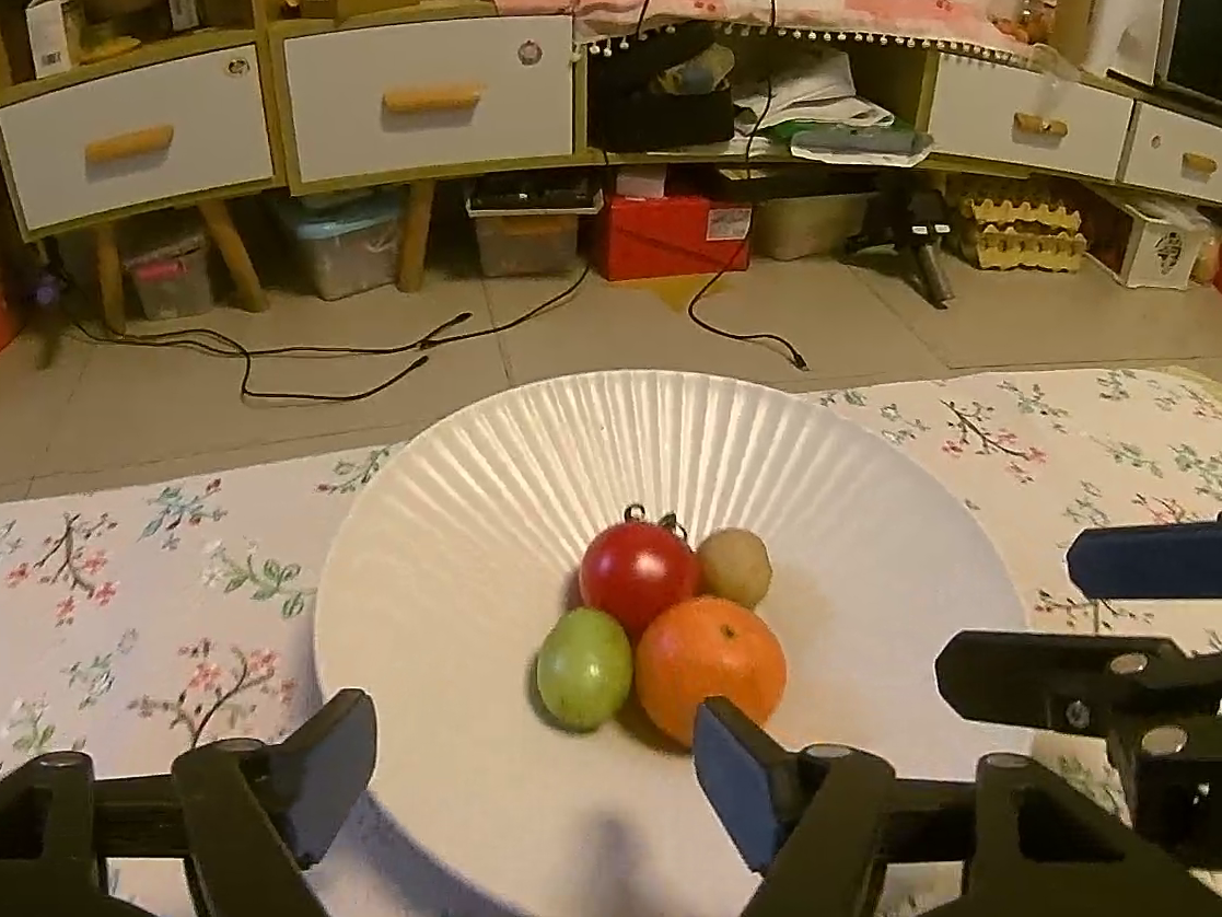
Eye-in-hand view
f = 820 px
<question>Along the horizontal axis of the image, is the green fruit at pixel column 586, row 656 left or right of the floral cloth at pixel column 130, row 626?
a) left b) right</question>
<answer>b</answer>
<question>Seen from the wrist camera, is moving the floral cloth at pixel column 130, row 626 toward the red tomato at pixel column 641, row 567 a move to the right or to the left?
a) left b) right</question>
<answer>b</answer>
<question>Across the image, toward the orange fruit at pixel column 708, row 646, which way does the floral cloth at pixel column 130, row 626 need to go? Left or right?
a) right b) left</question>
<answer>a</answer>
